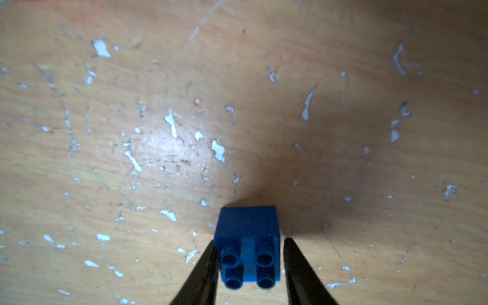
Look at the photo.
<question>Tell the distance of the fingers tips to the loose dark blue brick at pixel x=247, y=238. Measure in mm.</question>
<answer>21 mm</answer>
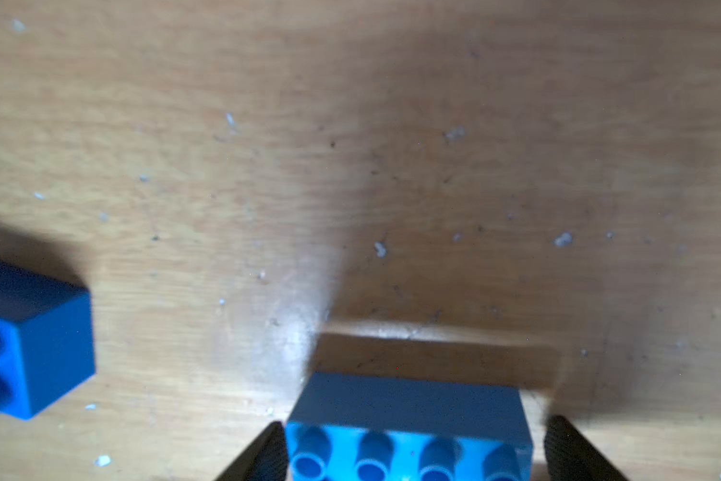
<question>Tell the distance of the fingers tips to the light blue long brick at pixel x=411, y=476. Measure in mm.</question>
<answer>11 mm</answer>
